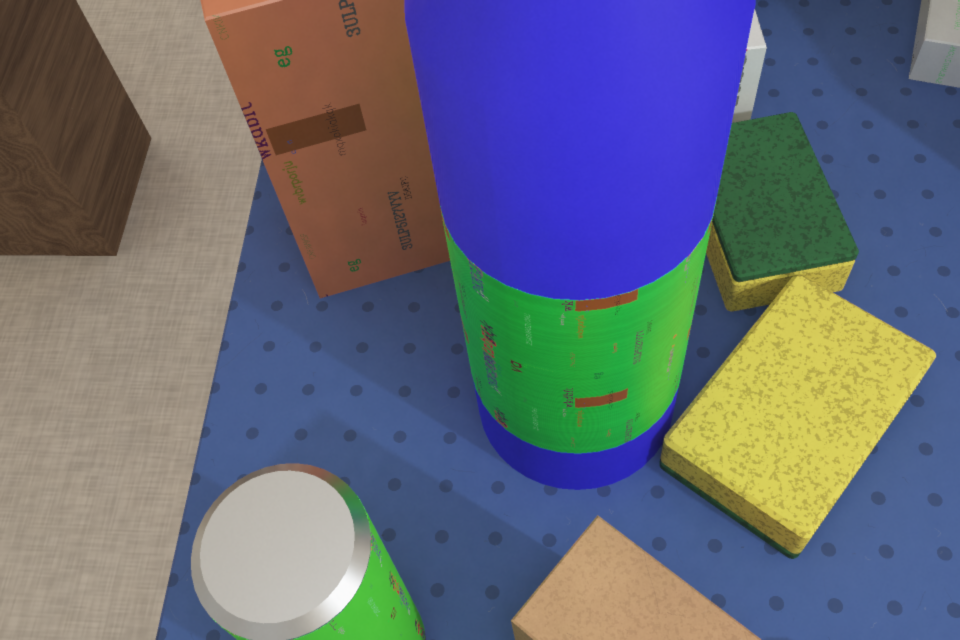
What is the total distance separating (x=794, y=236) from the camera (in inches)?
17.56

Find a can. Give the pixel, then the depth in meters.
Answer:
[298,562], 0.282 meters

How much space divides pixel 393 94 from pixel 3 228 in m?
1.335

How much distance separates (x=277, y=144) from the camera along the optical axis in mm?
392

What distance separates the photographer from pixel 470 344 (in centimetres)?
37.0

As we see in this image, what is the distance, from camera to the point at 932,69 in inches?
20.41

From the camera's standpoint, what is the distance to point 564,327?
0.309 meters

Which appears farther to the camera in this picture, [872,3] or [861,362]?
[872,3]

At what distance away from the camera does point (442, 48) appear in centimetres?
23.5

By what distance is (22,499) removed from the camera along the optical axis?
1.375 m

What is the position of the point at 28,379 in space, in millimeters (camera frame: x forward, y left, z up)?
(1473, 671, -88)

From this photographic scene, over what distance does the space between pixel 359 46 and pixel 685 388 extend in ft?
0.680

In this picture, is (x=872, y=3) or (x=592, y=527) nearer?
(x=592, y=527)

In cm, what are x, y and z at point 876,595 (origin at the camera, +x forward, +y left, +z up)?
(39.4, -15.8, -11.0)

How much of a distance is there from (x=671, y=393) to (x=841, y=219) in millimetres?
129

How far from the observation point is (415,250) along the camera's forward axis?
1.565ft

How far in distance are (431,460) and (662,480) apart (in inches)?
3.98

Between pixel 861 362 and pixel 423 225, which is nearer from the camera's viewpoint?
pixel 861 362
